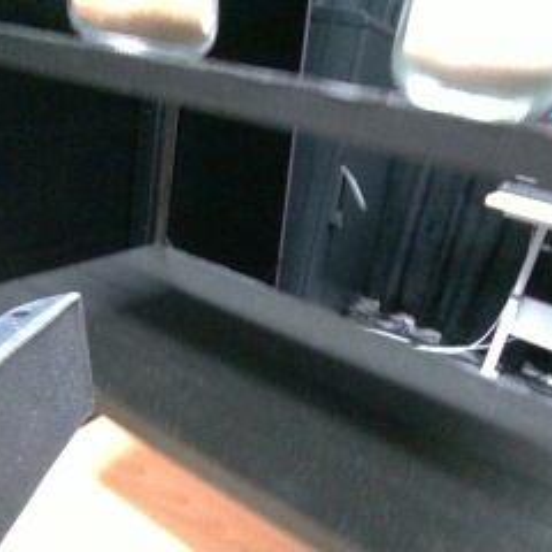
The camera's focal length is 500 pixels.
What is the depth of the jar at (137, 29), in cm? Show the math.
Actual size: about 5.9 cm
Edges: (74, 29), (217, 29)
Size in the image = 217 - 74 = 143 px
Distance = focal length * actual size / size in the image = 500 * 5.9 / 143 = 20.6 cm
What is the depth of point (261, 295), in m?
0.368
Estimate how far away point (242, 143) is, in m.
1.426
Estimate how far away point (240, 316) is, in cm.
33.1
